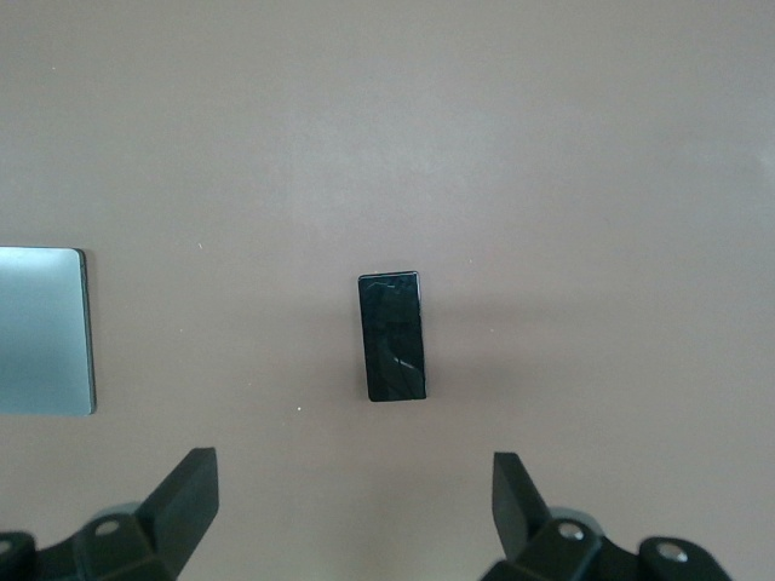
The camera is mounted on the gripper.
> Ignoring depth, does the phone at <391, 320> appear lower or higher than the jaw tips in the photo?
Higher.
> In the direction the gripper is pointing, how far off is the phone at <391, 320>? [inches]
About 15.7 inches.
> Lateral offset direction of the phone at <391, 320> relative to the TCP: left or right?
Right.
